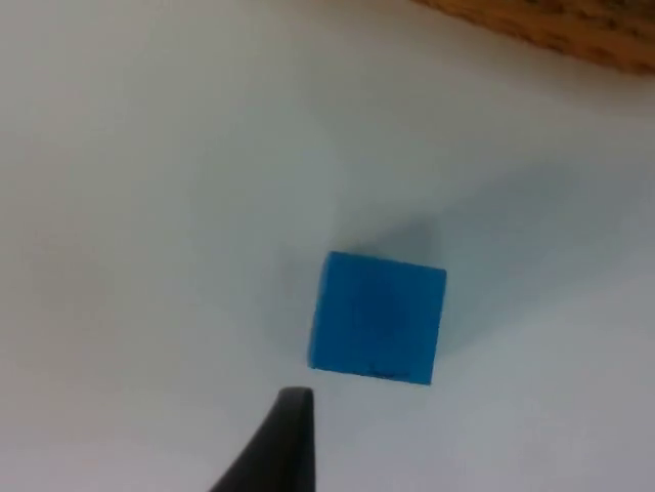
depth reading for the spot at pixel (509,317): 309 millimetres
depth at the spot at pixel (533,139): 322 millimetres
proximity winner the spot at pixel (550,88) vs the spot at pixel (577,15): The spot at pixel (577,15)
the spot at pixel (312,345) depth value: 260 millimetres
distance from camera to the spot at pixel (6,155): 300 millimetres
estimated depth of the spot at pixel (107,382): 291 millimetres
